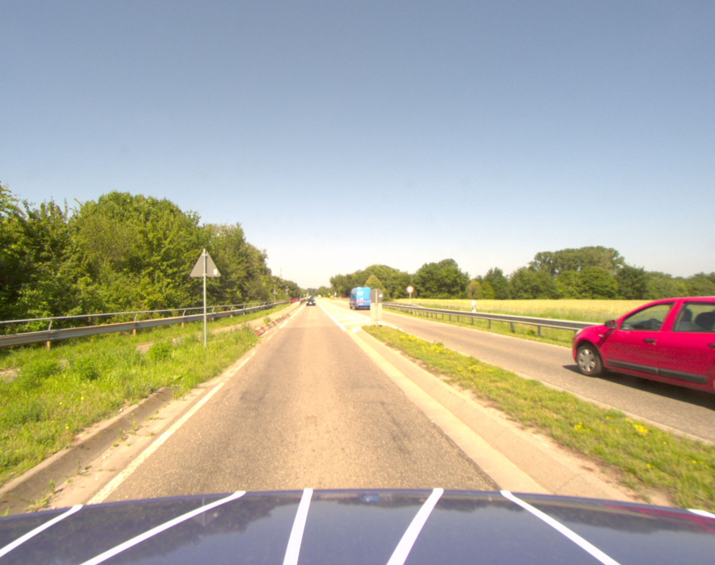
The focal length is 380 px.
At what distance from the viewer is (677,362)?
5.95m

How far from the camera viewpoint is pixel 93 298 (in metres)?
14.0

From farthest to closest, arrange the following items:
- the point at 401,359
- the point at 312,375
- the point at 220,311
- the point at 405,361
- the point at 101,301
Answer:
the point at 220,311, the point at 101,301, the point at 401,359, the point at 405,361, the point at 312,375

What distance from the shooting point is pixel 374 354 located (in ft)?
37.4

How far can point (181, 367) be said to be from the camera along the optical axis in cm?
796

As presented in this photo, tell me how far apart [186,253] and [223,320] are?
218 inches

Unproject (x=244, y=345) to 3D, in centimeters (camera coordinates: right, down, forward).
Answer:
(-367, 201, 1183)

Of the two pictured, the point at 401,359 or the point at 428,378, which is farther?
the point at 401,359

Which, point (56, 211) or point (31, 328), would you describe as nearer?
point (31, 328)

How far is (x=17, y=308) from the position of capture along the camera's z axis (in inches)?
489

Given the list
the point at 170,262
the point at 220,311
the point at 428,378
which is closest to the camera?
the point at 428,378

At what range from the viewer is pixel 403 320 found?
104ft

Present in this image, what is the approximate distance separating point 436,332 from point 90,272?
17529mm

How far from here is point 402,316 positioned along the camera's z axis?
35.4 m

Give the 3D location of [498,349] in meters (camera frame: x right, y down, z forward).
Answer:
(4.73, 2.34, 14.00)

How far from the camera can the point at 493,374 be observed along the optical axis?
914cm

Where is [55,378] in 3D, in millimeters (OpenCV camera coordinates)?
(-6303, 1991, 7175)

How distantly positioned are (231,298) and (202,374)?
21939mm

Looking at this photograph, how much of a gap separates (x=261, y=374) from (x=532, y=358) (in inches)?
313

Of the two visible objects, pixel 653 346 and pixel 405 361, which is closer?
pixel 653 346

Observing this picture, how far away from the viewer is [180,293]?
811 inches

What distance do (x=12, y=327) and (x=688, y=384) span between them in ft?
46.9

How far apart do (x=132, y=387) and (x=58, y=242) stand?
13519 millimetres
